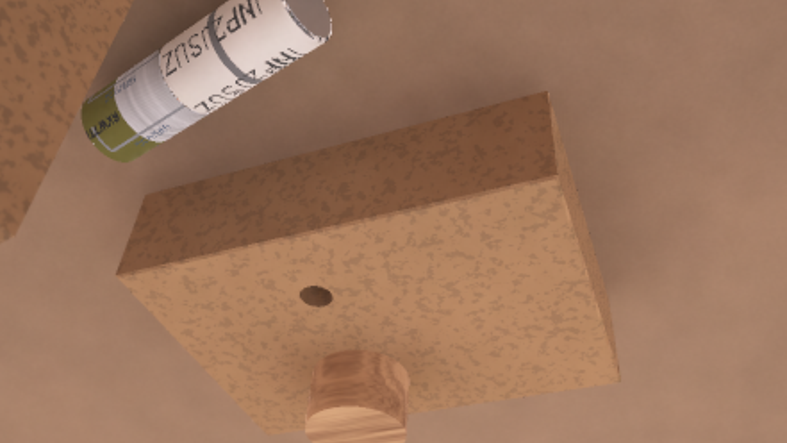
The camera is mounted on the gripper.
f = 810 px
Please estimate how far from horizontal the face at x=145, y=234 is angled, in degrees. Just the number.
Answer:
90
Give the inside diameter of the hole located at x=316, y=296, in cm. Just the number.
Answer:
0.7
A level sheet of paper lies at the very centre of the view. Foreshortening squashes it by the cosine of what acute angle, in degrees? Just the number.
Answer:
46
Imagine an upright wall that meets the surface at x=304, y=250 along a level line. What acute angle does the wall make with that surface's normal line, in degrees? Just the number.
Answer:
0
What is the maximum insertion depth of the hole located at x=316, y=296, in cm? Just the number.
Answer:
0.5
